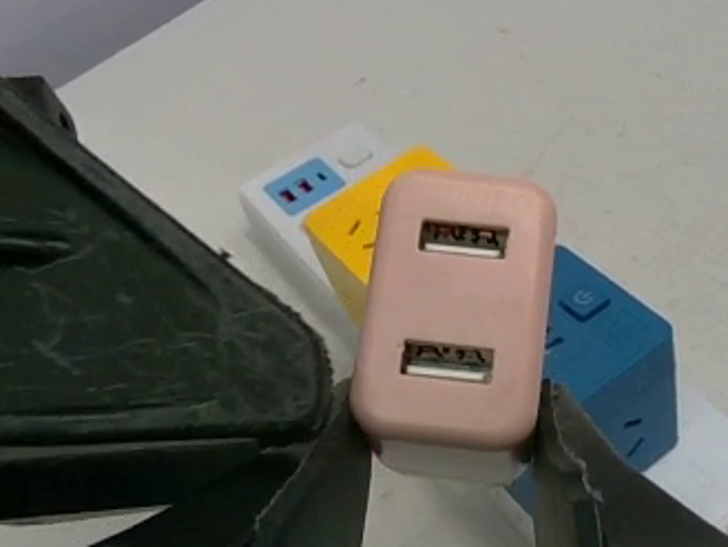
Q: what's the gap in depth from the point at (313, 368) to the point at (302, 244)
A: 319 millimetres.
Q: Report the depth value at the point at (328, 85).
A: 583 millimetres.
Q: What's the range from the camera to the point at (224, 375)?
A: 106 millimetres.
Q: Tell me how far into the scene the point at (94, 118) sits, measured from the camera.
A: 633 millimetres.
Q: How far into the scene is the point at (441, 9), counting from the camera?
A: 619 millimetres.
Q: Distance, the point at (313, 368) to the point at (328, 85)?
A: 493 millimetres.
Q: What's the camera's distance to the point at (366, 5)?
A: 652 millimetres.
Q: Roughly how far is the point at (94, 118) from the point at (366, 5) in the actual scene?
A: 209 millimetres.
